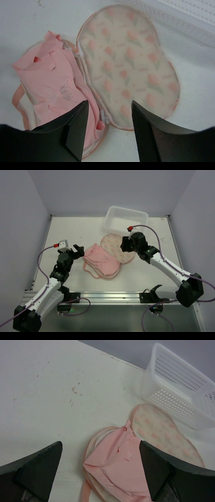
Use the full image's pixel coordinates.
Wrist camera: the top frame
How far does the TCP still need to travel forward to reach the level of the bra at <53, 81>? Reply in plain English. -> Close to 11.9 cm.
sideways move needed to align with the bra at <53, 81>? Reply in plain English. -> That's 13.1 cm left.
